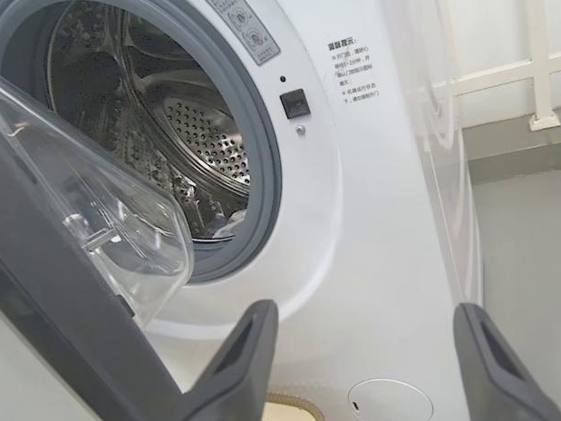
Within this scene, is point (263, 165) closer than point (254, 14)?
No

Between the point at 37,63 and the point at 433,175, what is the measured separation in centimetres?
41.8

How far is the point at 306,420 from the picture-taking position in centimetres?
49.5

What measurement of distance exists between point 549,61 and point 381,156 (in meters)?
0.84

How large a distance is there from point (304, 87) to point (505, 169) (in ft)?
2.61

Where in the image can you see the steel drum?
[198,143]

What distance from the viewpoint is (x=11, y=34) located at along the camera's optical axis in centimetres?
43.9

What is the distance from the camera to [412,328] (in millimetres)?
432

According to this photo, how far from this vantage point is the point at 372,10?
1.022 ft

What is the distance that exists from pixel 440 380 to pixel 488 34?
861 millimetres

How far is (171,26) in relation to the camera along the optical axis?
15.10 inches

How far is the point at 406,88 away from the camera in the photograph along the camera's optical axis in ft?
1.10

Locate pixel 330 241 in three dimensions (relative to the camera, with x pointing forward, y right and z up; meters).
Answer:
(0.424, 0.048, -0.030)

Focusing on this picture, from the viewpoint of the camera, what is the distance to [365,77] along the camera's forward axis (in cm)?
33.3

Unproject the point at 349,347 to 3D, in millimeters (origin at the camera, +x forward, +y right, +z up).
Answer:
(475, 76, -152)

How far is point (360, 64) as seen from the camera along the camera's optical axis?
0.33 meters

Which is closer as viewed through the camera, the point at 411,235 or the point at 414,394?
the point at 411,235

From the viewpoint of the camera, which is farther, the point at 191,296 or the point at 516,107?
the point at 516,107
